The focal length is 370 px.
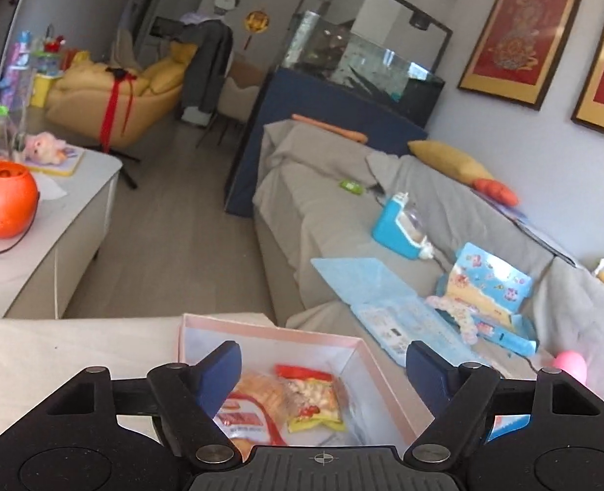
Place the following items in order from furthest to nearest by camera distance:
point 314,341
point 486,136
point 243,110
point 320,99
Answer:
1. point 243,110
2. point 320,99
3. point 486,136
4. point 314,341

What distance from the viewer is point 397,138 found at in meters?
2.048

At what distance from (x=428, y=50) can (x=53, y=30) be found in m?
3.485

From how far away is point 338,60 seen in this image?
76.87 inches

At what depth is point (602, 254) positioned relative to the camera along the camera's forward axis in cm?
96.9

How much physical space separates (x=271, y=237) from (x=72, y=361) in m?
1.305

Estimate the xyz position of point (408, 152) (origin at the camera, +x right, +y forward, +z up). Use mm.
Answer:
(624, 2066, 557)

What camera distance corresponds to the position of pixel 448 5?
2634 mm

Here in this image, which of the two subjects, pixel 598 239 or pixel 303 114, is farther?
pixel 303 114

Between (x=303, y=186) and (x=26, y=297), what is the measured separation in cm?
117.7

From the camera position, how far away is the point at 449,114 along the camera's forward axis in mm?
1982

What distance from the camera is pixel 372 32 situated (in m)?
3.095

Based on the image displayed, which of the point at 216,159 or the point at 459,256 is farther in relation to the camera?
the point at 216,159

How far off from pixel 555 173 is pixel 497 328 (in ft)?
2.785

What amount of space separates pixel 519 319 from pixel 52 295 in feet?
4.166

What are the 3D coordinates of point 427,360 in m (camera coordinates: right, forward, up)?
(0.041, 0.112, -0.038)

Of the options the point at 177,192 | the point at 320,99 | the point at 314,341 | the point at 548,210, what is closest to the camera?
the point at 314,341

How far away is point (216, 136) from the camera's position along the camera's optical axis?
3791mm

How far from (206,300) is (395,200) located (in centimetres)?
77.3

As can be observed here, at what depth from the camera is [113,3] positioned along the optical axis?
354.5 cm

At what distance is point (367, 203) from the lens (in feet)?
5.286

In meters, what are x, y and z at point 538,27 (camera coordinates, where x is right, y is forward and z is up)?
(1.213, 1.372, 1.170)

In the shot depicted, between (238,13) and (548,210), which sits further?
(238,13)
